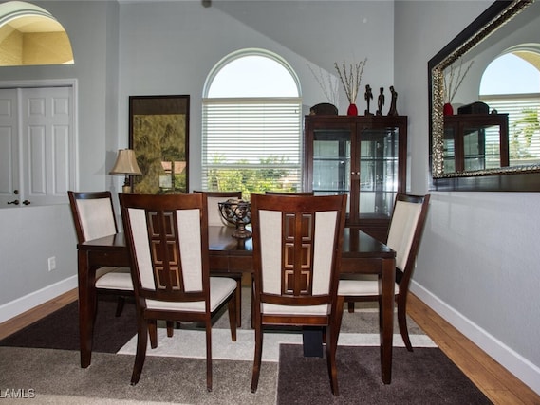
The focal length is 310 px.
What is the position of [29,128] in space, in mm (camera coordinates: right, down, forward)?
(-2933, -906, 3800)

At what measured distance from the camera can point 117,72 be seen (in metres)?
3.96

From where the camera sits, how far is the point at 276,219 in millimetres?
1403

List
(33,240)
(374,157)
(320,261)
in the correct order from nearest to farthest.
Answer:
1. (320,261)
2. (33,240)
3. (374,157)

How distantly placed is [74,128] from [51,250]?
1.59 m

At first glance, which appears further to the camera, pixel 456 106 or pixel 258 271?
pixel 456 106

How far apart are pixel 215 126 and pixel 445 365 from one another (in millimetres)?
3381

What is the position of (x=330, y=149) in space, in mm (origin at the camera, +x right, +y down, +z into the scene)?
(693, -605, 3494)

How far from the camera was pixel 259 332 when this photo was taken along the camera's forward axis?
1542 mm

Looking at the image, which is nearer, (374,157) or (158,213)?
(158,213)

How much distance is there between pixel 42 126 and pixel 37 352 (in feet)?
9.58

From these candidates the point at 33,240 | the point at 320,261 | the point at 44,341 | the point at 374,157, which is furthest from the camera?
the point at 374,157

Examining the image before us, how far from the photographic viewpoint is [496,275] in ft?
6.24

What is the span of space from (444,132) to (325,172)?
4.27 ft

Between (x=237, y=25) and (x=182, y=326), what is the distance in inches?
139

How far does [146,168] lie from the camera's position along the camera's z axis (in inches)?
157

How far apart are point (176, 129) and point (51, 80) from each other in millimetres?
1508

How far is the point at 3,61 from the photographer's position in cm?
395

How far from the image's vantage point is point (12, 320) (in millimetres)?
2432

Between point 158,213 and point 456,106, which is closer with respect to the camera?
point 158,213

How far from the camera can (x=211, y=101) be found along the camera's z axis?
394 centimetres

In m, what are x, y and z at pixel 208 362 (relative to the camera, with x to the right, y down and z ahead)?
(-0.32, 0.83, 1.60)

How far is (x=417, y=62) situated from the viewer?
3.09 m
